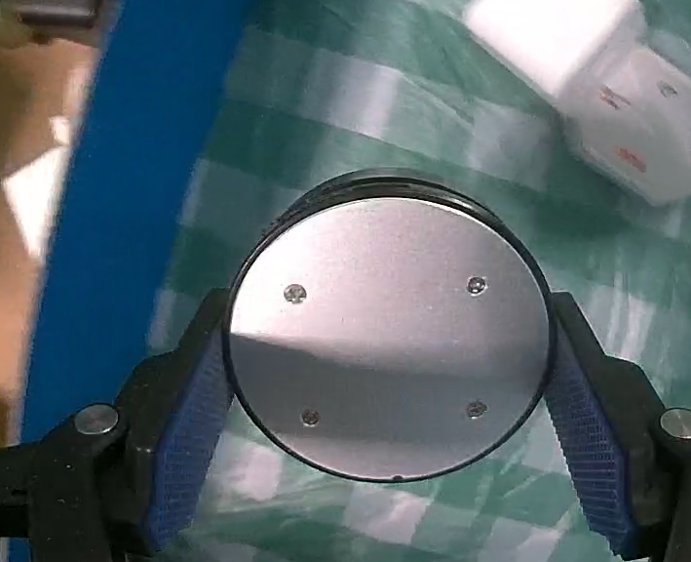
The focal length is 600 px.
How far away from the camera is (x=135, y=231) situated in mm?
212

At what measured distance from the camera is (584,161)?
232 millimetres

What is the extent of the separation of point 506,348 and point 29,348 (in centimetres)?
13.1

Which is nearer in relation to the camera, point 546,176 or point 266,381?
point 266,381

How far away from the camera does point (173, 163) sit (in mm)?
225

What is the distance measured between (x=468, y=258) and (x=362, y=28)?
0.164 m

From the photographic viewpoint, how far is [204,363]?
0.327 ft

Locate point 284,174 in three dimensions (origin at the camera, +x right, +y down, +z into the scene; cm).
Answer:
(-2.6, -4.4, 24.9)

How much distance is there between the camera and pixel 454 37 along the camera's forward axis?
229 millimetres

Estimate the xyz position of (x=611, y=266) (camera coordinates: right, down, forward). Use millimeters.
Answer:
(113, -3, 239)

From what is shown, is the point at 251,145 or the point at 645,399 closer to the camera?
the point at 645,399

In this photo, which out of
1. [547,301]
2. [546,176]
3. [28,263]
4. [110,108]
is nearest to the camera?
[547,301]

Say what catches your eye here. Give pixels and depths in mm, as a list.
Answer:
- white cube charger [555,30]: 186 mm
- round silver metal disc [389,338]: 108 mm

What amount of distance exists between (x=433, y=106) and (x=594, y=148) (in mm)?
68

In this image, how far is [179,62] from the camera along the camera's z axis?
19.0 centimetres

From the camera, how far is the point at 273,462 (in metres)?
0.276

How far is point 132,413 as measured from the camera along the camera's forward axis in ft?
0.283

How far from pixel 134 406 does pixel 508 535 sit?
9.38 inches
